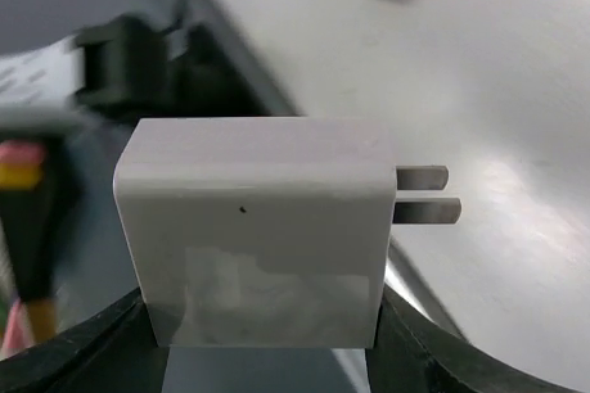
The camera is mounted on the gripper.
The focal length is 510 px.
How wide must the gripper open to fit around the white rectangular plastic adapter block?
~5.3cm
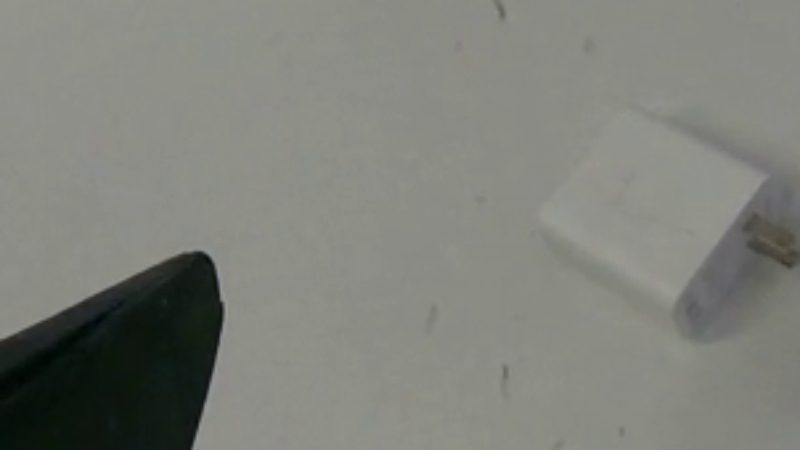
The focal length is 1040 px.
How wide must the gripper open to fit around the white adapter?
~6.1cm
